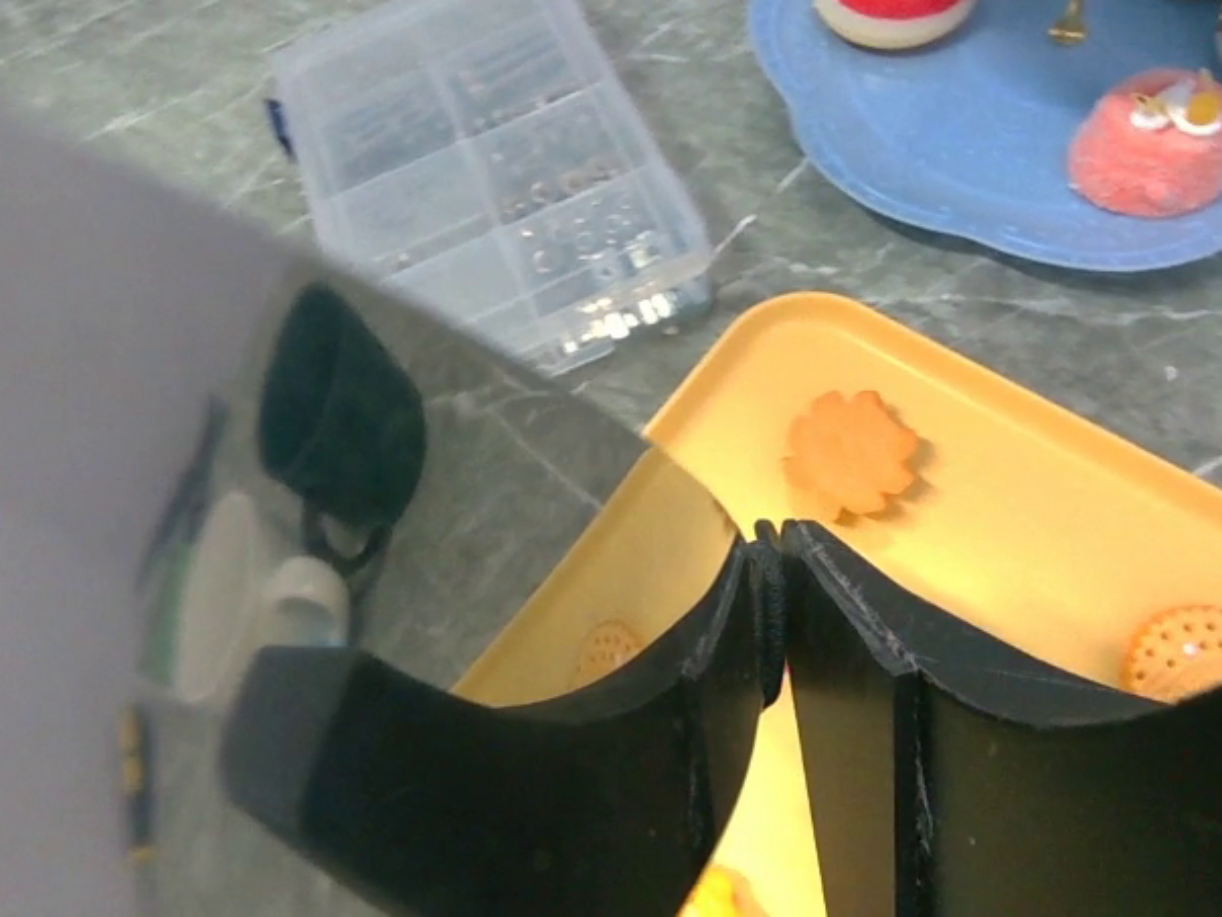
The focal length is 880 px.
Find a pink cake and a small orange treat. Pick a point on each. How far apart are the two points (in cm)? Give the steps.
Pink cake: at (1154, 152), depth ≈ 30.3 cm
Small orange treat: at (1202, 644), depth ≈ 24.9 cm
Gap across the image ≈ 15.8 cm
Depth gap = 30.3 - 24.9 = 5.4 cm
Straight-line distance = sqrt(gap across the image^2 + depth gap^2) = sqrt(15.8^2 + 5.4^2) = 16.7 cm
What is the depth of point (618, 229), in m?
0.321
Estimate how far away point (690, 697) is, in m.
0.084
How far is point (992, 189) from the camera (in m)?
0.337
